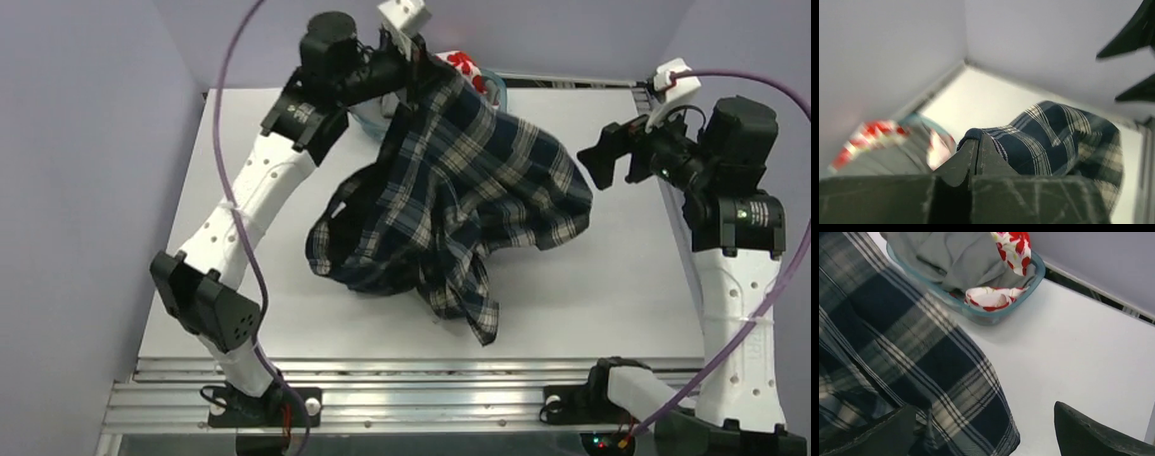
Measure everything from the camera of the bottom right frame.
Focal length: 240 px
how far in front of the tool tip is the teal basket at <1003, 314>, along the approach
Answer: 33.9 cm.
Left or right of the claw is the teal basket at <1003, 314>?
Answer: Right.
